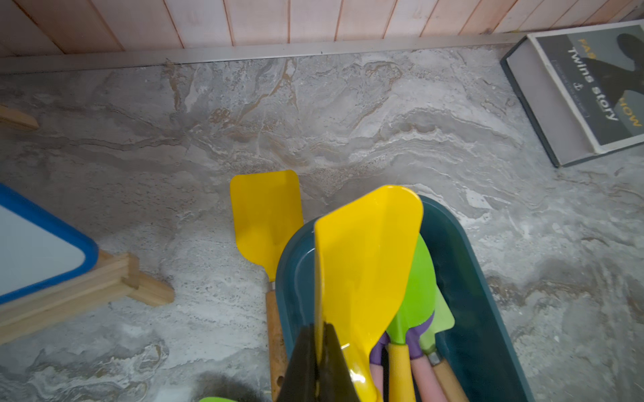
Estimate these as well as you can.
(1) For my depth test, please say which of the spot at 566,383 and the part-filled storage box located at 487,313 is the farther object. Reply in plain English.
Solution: the spot at 566,383
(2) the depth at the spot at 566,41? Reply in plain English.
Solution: It's about 0.305 m away.
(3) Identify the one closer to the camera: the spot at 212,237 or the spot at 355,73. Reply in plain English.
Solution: Going with the spot at 212,237.
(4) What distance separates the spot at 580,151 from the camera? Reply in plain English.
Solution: I'd say 0.276 m.
